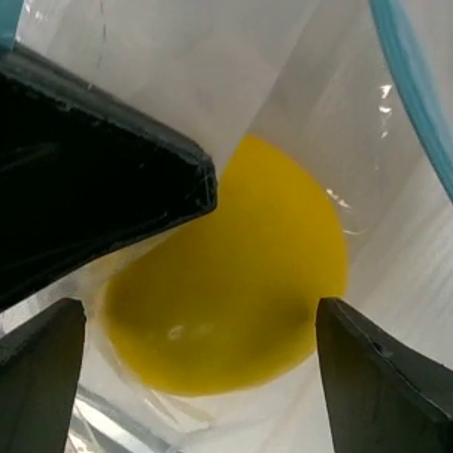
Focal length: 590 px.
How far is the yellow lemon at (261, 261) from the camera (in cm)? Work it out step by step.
Real size ≈ 7.3 cm
Edge pixels: (145, 384), (325, 195)
Apparent size = √((325 - 145)² + (384 - 195)²) = 261 px
Distance = focal length × real size / apparent size = 590 × 7.3 / 261 = 16.5 cm
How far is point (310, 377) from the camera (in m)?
0.227
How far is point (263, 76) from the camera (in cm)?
20.1
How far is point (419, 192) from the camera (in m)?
0.198
